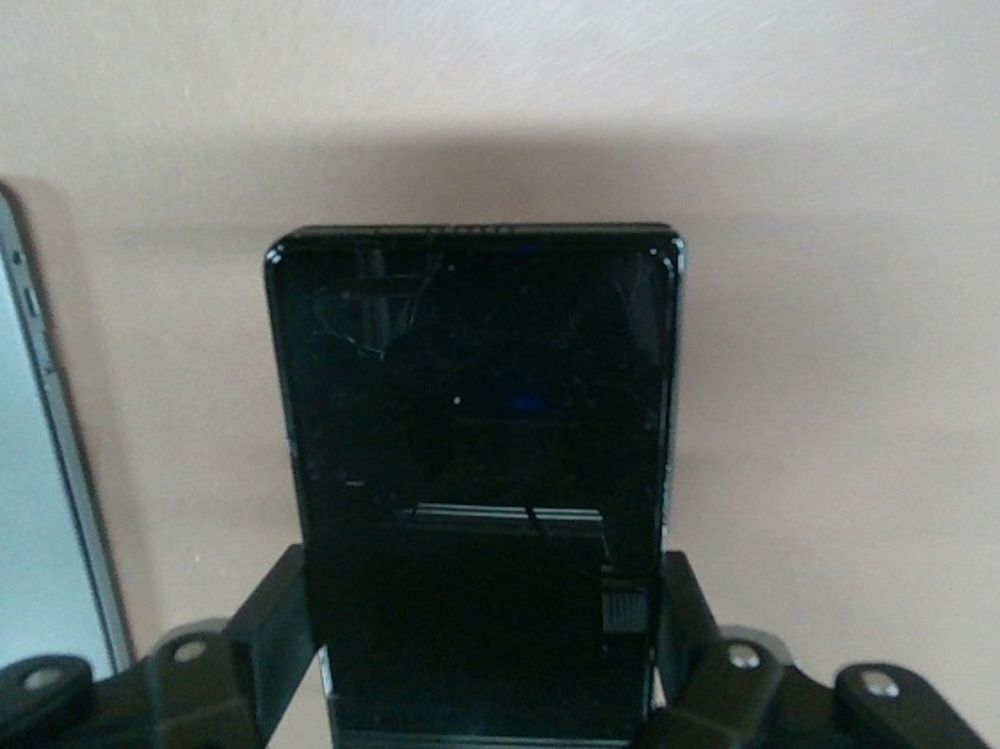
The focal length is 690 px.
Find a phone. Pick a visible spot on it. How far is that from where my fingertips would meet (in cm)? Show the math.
Where the fingertips would meet: pixel (492, 575), depth ≈ 16.4 cm
Phone: pixel (481, 374), depth ≈ 11.8 cm
Ahead = object depth − fingertip depth = 11.8 − 16.4 = -4.6 cm
Right of the fingertips ≈ 0.1 cm
Down from the fingertips ≈ -5.1 cm
Total distance = √(ahead² + right² + down²) = √((-4.6)² + 0.1² + (-5.1)²) = 6.9 cm
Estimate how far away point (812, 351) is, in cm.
18.4
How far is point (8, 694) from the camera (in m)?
0.10
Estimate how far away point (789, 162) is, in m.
0.17
